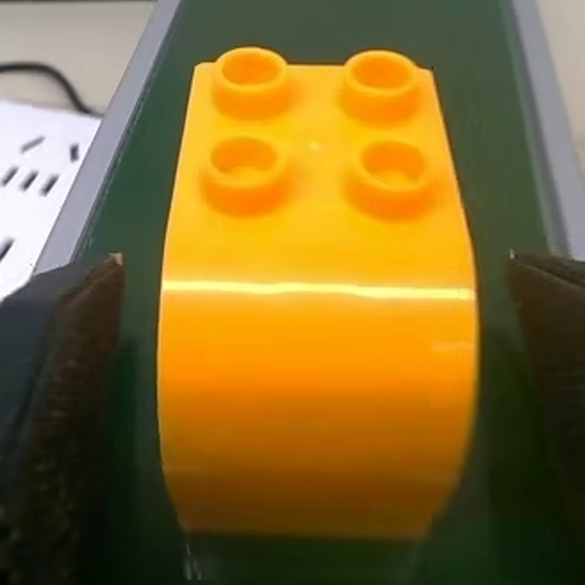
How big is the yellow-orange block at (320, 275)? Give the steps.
True span: about 6.2 cm
Opposite edges: (313, 536), (326, 66)
Span in the image = sqrt((326 - 313)^2 + (536 - 66)^2) = 470 px
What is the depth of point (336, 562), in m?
0.087
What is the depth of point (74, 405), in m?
0.079
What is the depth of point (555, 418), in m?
0.088
